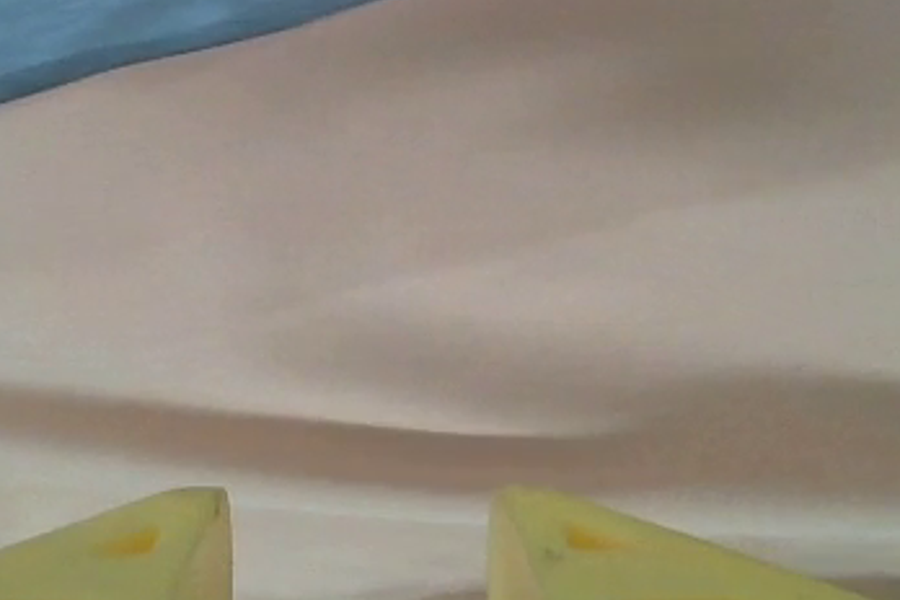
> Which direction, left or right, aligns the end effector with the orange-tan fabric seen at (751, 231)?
right
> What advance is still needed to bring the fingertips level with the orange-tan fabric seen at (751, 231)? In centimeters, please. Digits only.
4.8
